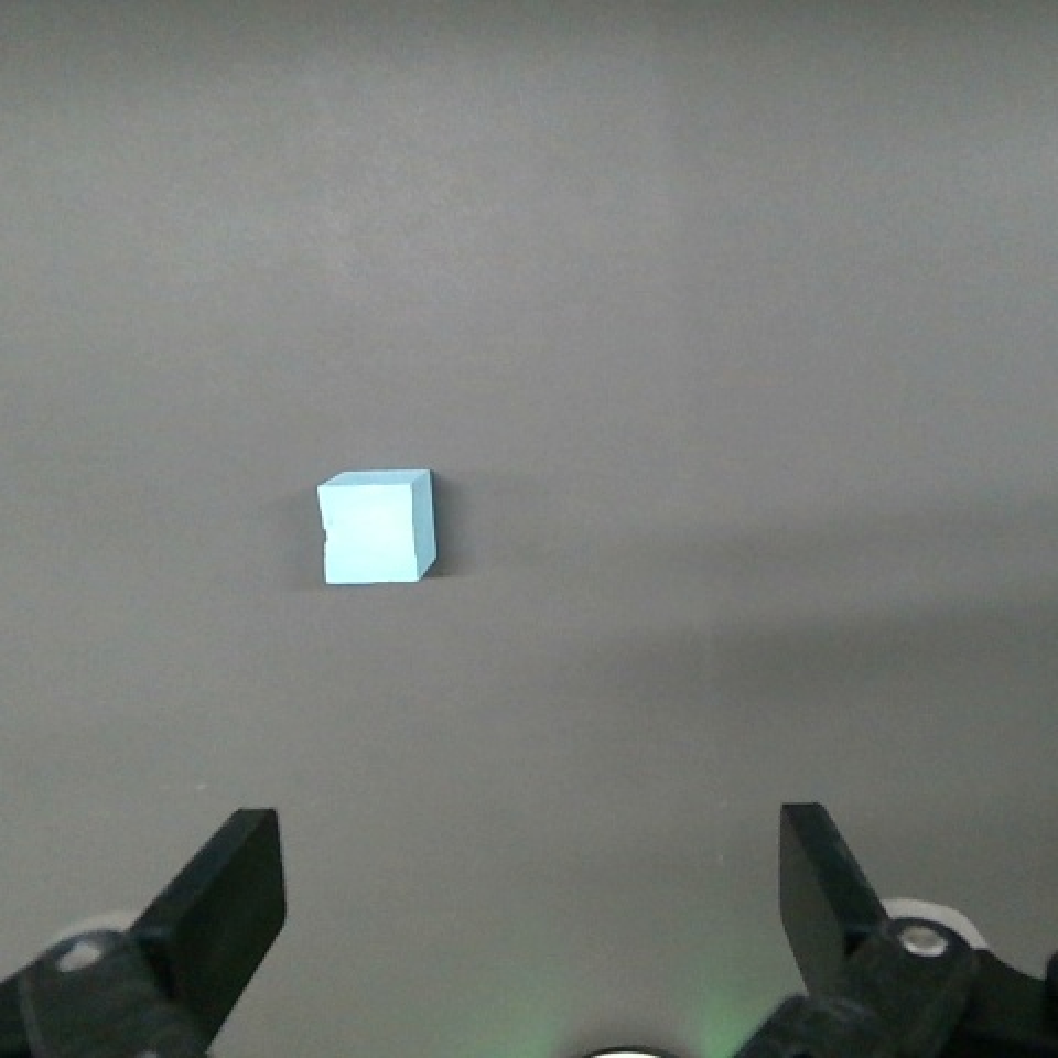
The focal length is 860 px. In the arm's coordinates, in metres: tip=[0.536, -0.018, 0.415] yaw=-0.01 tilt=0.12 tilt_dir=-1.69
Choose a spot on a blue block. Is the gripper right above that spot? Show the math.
Blue block: at (378, 512)
Spot straight below the gripper: (581, 502)
Offset right in the image: about -0.122 m
Offset up in the image: about 0.006 m
Image right, in the arm's axes = (cos(yaw), sin(yaw)) = (cos(-0.01), sin(-0.01)) = (1.000, -0.010)
Image up, in the arm's axes = (-sin(yaw), cos(yaw)) = (0.010, 1.000)
Move = offset right * image right + offset up * image up = -0.122 * (1.000, -0.010) + 0.006 * (0.010, 1.000) = (-0.122, 0.007) m
Goal = tip + move = (0.536, -0.018) + (-0.122, 0.007) = (0.414, -0.011) m
Length of the move = sqrt((-0.122)^2 + 0.007^2) = 0.122 m
Lined up (within 0.02 m)? 0.122 >= 0.02, so no
